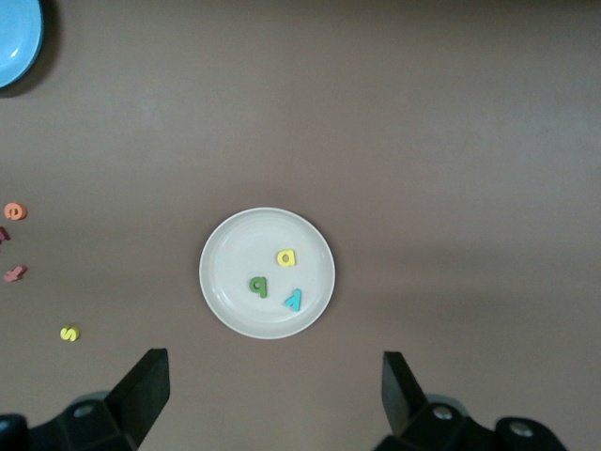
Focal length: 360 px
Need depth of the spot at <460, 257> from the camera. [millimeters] approximately 545 mm
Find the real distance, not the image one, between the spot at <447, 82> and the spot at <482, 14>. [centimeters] approximately 9.9 cm
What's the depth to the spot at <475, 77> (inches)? approximately 19.9 in
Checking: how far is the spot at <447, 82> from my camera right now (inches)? approximately 20.0 in
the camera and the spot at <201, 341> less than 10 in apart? nope
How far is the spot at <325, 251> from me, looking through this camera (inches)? approximately 20.8 in
